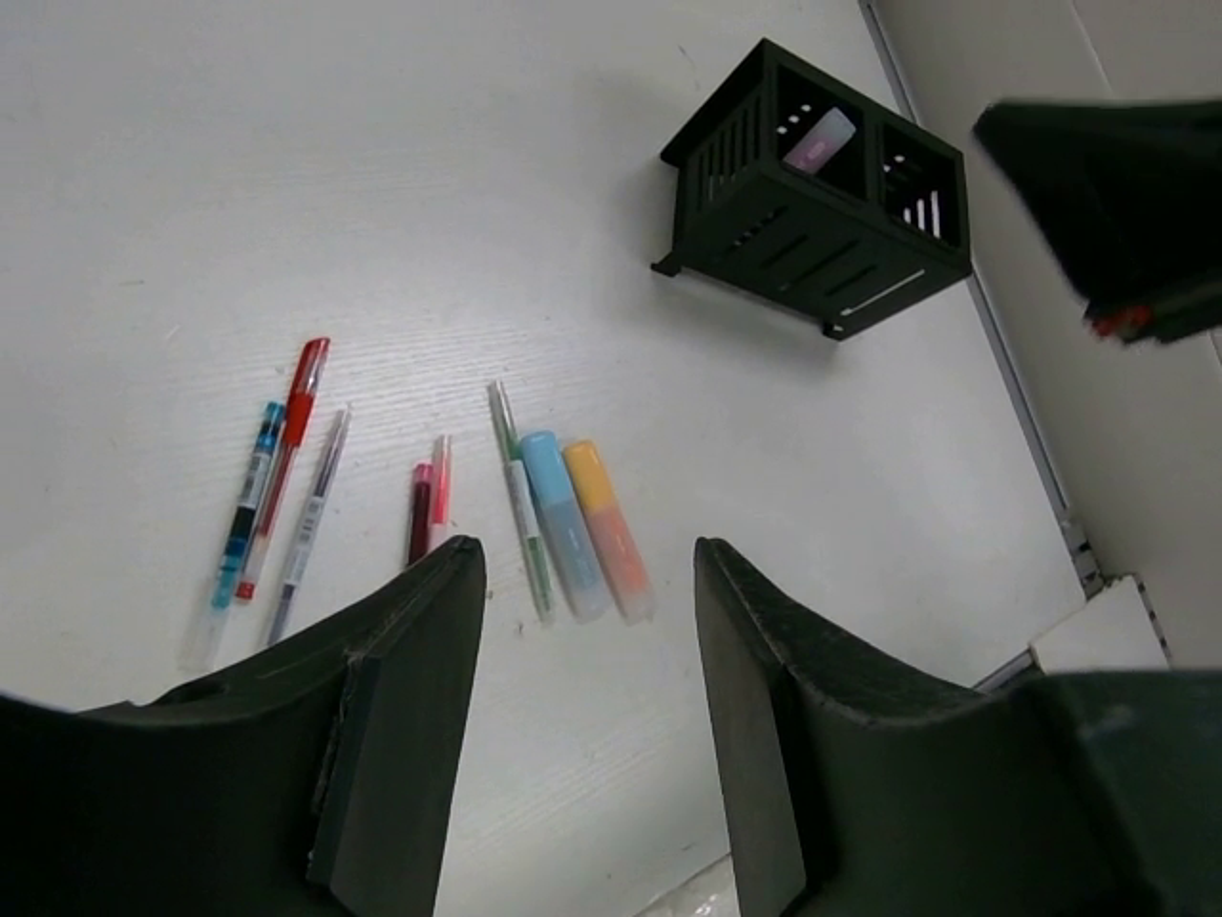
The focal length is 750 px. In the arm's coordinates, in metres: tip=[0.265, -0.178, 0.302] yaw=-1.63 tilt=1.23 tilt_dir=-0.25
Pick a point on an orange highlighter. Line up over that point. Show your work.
Orange highlighter: at (617, 553)
Where the gripper would land: (352, 642)
Offset right in the picture: about 0.155 m
Offset up in the picture: about 0.058 m
Picture right, in the arm's axes = (cos(yaw), sin(yaw)) = (cos(-1.63), sin(-1.63)) = (-0.059, -0.998)
Picture up, in the arm's axes = (-sin(yaw), cos(yaw)) = (0.998, -0.059)
Move = offset right * picture right + offset up * picture up = 0.155 * (-0.059, -0.998) + 0.058 * (0.998, -0.059) = (0.049, -0.158) m
New position = tip + move = (0.265, -0.178) + (0.049, -0.158) = (0.314, -0.336) m
Length of the move = sqrt(0.049^2 + (-0.158)^2) = 0.165 m
Lined up before the move (within 0.02 m)? 0.165 >= 0.02, so no
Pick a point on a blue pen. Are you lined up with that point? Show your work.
Blue pen: at (201, 648)
Where the gripper would land: (352, 642)
Offset right in the picture: about -0.071 m
Offset up in the picture: about -0.005 m
Picture right, in the arm's axes = (cos(yaw), sin(yaw)) = (cos(-1.63), sin(-1.63)) = (-0.059, -0.998)
Picture up, in the arm's axes = (-sin(yaw), cos(yaw)) = (0.998, -0.059)
Move = offset right * picture right + offset up * picture up = -0.071 * (-0.059, -0.998) + (-0.005) * (0.998, -0.059) = (-0.001, 0.071) m
New position = tip + move = (0.265, -0.178) + (-0.001, 0.071) = (0.264, -0.107) m
Length of the move = sqrt((-0.001)^2 + 0.071^2) = 0.071 m
Lined up (within 0.02 m)? 0.071 >= 0.02, so no
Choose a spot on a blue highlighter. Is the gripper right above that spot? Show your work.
Blue highlighter: at (566, 533)
Where the gripper would land: (352, 642)
Offset right in the picture: about 0.119 m
Offset up in the picture: about 0.067 m
Picture right, in the arm's axes = (cos(yaw), sin(yaw)) = (cos(-1.63), sin(-1.63)) = (-0.059, -0.998)
Picture up, in the arm's axes = (-sin(yaw), cos(yaw)) = (0.998, -0.059)
Move = offset right * picture right + offset up * picture up = 0.119 * (-0.059, -0.998) + 0.067 * (0.998, -0.059) = (0.060, -0.123) m
New position = tip + move = (0.265, -0.178) + (0.060, -0.123) = (0.325, -0.301) m
Length of the move = sqrt(0.060^2 + (-0.123)^2) = 0.137 m
Lined up (within 0.02 m)? 0.137 >= 0.02, so no
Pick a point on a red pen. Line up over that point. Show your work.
Red pen: at (312, 362)
Where the gripper would land: (352, 642)
Offset right in the picture: about -0.036 m
Offset up in the picture: about 0.150 m
Picture right, in the arm's axes = (cos(yaw), sin(yaw)) = (cos(-1.63), sin(-1.63)) = (-0.059, -0.998)
Picture up, in the arm's axes = (-sin(yaw), cos(yaw)) = (0.998, -0.059)
Move = offset right * picture right + offset up * picture up = -0.036 * (-0.059, -0.998) + 0.150 * (0.998, -0.059) = (0.152, 0.027) m
New position = tip + move = (0.265, -0.178) + (0.152, 0.027) = (0.417, -0.151) m
Length of the move = sqrt(0.152^2 + 0.027^2) = 0.154 m
Lined up before the move (within 0.02 m)? 0.154 >= 0.02, so no
